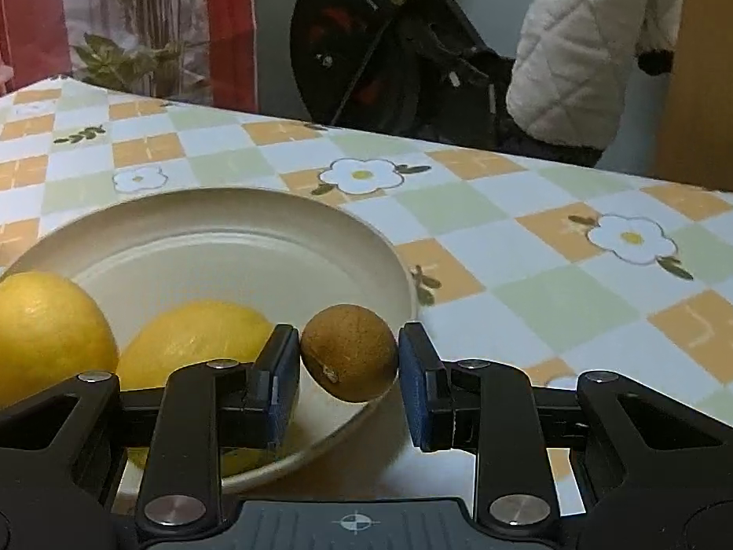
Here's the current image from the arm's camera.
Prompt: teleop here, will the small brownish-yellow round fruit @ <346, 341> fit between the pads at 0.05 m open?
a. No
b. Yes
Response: b

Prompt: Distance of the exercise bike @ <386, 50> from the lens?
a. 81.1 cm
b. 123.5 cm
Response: b

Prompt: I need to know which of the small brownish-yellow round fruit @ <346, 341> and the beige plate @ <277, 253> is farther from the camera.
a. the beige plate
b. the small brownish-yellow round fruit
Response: a

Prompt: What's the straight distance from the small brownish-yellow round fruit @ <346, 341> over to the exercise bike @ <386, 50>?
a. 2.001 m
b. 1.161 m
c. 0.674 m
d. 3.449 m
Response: b

